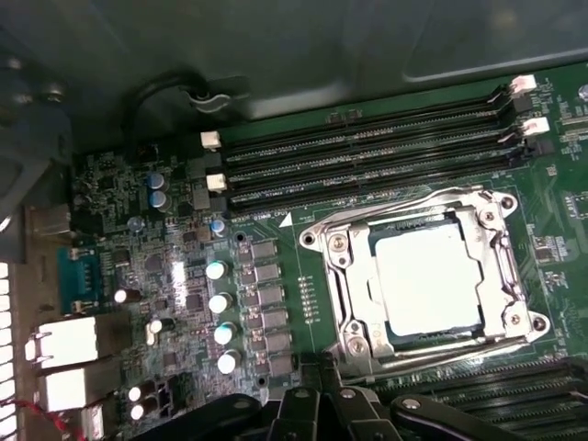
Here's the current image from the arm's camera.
**The spot at (243, 399) — depth?
[1] 6.2 in [2] 4.2 in**
2

**How far is the spot at (533, 66) from me, looking through this camera?
[1] 13.8 in [2] 6.9 in**
2

**How far away from the viewer does the spot at (436, 370) sit?
[1] 6.2 in [2] 3.9 in**
1

**Give me the depth of the spot at (356, 109).
[1] 14.7 in [2] 7.1 in**
2

**Tell which is farther away: the spot at (281, 39) or the spot at (124, 112).
[1] the spot at (281, 39) [2] the spot at (124, 112)**
2

